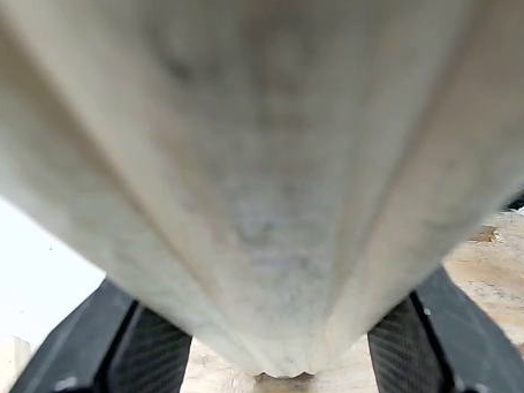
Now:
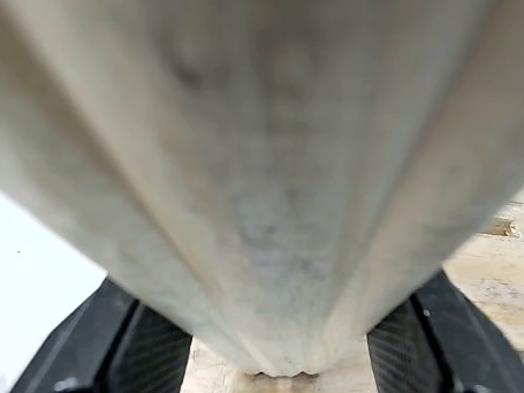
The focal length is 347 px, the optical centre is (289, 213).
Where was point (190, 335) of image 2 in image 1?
on the gripper
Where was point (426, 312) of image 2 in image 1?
on the gripper
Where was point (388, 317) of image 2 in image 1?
on the gripper
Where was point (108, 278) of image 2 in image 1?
on the gripper
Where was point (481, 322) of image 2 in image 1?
on the gripper
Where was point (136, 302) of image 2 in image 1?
on the gripper
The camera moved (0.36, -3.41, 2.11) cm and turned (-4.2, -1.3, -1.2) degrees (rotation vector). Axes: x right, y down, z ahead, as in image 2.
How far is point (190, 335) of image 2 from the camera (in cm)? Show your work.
In image 1: it moves with the camera, so can't triangulate
Estimated depth ≈ 7.8 cm
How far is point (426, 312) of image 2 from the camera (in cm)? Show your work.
In image 1: it moves with the camera, so can't triangulate
Estimated depth ≈ 6.0 cm
